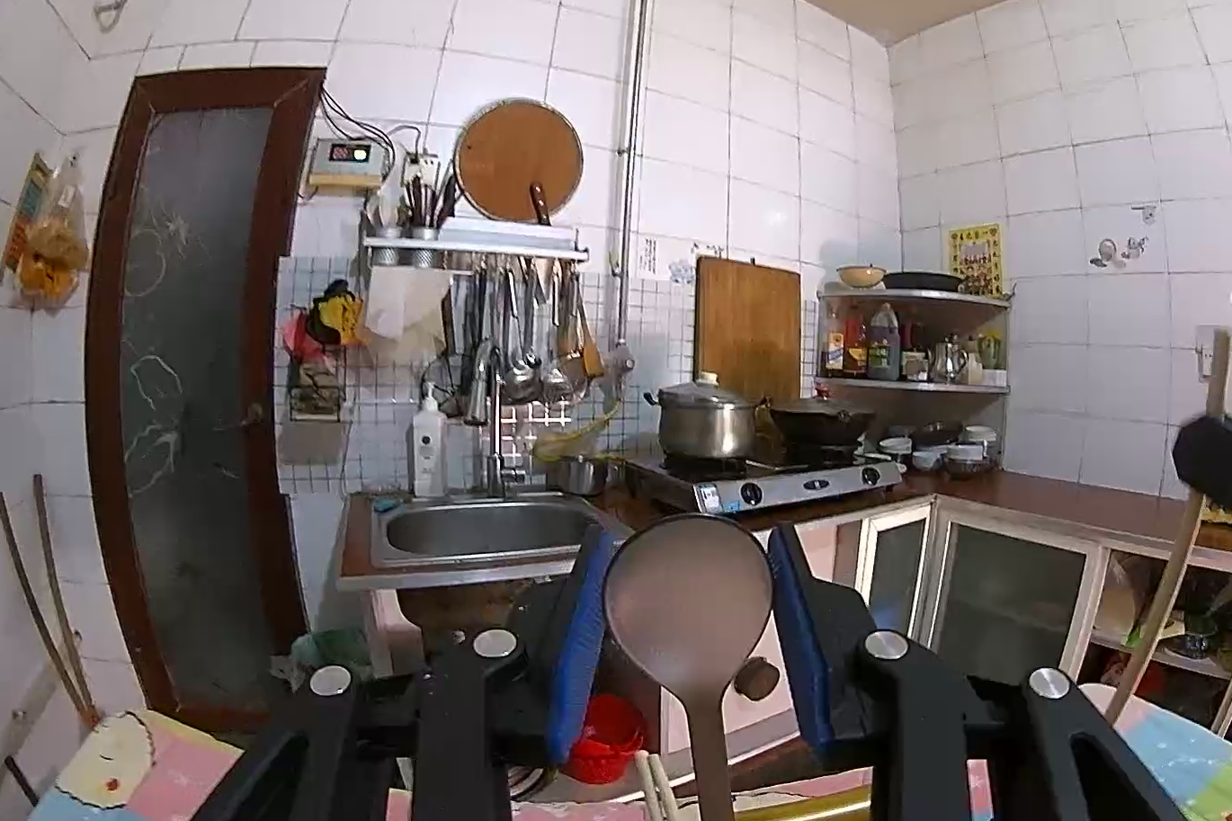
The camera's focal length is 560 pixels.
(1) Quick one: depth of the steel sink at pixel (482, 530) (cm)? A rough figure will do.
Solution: approximately 107 cm
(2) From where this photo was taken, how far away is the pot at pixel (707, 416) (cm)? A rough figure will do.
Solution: approximately 130 cm
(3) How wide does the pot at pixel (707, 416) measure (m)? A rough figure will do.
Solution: approximately 0.23 m
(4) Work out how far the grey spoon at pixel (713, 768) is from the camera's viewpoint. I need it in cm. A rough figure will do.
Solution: approximately 9 cm
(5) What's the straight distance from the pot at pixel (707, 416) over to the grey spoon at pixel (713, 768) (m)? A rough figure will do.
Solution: approximately 1.21 m
